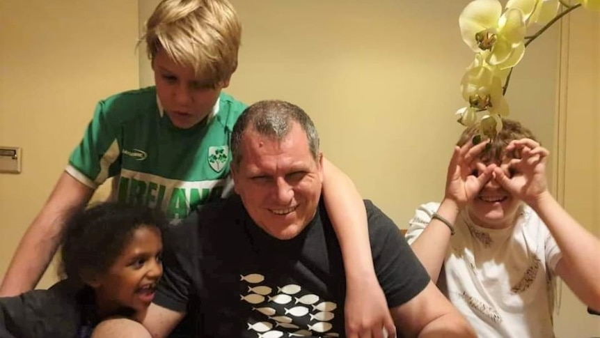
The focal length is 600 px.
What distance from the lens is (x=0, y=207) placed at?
2.09 m

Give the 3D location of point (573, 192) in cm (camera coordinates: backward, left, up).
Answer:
(-246, -113, -10)

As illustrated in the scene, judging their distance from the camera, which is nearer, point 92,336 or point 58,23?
point 92,336

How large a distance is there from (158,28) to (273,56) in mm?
1053

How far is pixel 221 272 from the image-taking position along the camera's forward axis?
130cm

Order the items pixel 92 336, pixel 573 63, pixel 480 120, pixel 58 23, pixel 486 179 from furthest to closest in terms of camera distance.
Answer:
pixel 573 63 > pixel 58 23 > pixel 486 179 > pixel 92 336 > pixel 480 120

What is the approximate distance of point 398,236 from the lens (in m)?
1.32

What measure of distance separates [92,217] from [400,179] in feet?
4.65

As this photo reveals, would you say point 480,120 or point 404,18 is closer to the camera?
point 480,120

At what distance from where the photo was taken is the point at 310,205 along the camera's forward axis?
4.03 ft

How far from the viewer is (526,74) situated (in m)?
2.47

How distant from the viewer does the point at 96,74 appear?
6.82ft

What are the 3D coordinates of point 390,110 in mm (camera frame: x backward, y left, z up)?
(-2367, -358, 232)

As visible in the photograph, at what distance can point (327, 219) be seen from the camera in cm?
132

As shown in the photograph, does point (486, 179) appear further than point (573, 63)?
No

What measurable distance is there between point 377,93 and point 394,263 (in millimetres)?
1184

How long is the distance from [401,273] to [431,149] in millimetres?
1237

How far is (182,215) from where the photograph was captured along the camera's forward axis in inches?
53.9

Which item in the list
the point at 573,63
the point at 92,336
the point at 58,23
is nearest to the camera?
the point at 92,336

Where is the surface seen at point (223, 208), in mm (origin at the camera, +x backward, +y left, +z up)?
(-1347, 174, -90)

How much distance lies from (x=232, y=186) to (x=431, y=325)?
543mm

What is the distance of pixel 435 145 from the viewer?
2.43 meters

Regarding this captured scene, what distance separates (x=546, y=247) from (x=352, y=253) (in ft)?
1.88
